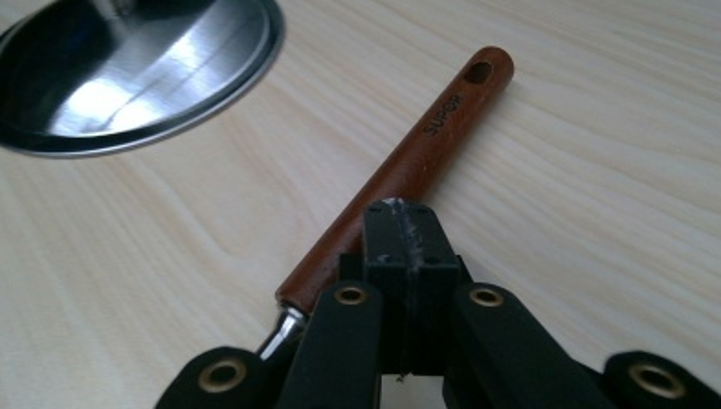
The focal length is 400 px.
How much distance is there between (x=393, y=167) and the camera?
11.2 cm

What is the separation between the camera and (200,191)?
142 mm

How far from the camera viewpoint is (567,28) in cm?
19.0

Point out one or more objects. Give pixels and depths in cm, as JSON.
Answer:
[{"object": "wooden handle", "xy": [408, 169], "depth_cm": 11.0}]

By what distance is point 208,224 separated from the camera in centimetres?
13.4

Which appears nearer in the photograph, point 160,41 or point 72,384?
point 72,384

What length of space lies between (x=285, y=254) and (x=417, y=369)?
0.207 ft

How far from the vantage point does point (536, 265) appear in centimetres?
12.1

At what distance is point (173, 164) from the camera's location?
0.493 feet

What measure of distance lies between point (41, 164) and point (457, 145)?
0.16 metres

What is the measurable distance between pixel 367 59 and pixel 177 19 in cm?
9.5

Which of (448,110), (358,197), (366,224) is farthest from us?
(448,110)

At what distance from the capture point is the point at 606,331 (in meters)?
0.11

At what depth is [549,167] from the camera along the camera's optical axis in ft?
0.47

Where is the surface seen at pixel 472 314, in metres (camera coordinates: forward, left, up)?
(0.063, -0.018, -0.017)

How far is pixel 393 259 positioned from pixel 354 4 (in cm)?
18.0

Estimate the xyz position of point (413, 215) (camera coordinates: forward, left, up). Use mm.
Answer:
(85, -11, -2)

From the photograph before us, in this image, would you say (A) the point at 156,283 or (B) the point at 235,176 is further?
(B) the point at 235,176
